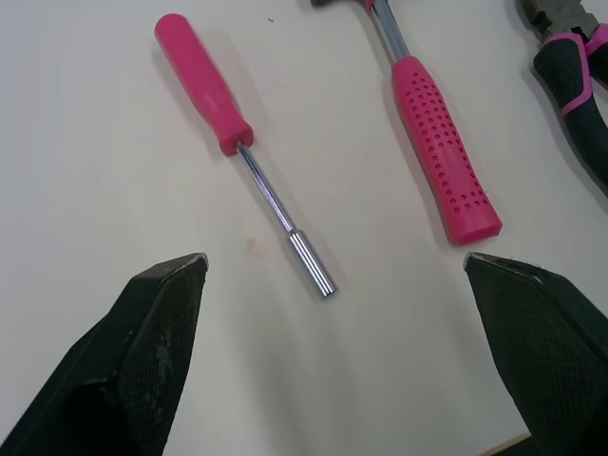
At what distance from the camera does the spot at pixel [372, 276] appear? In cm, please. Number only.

17.8

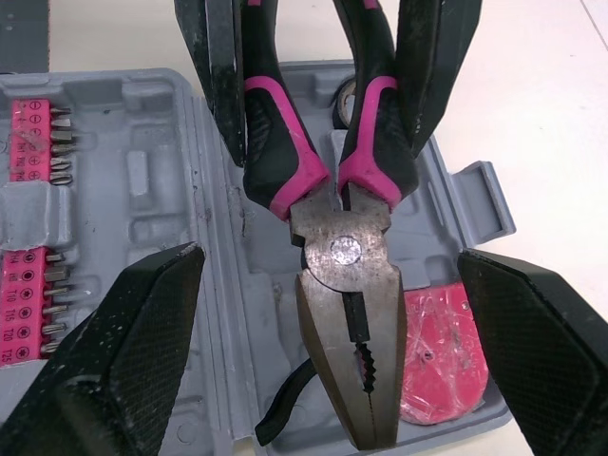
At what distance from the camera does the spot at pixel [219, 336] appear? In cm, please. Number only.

15.6

